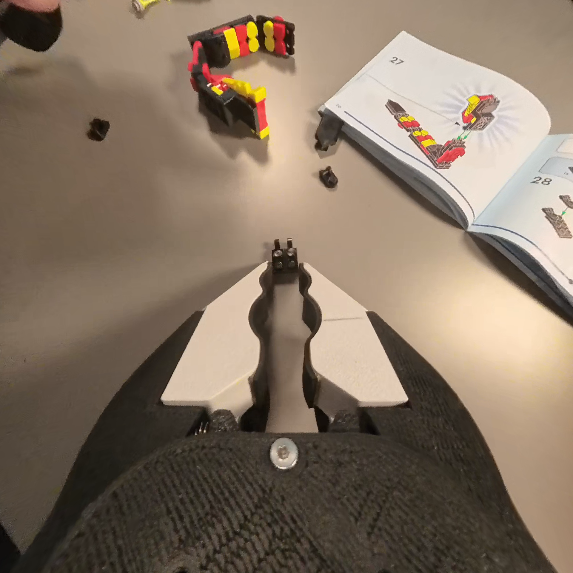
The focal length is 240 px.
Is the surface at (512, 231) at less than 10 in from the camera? Yes.
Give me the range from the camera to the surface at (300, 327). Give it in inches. 5.9 in.
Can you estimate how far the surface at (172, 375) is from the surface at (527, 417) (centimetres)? 20.0 cm.
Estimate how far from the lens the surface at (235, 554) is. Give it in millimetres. 38 mm.
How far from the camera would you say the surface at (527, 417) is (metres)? 0.144 m.
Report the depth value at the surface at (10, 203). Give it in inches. 6.2 in.
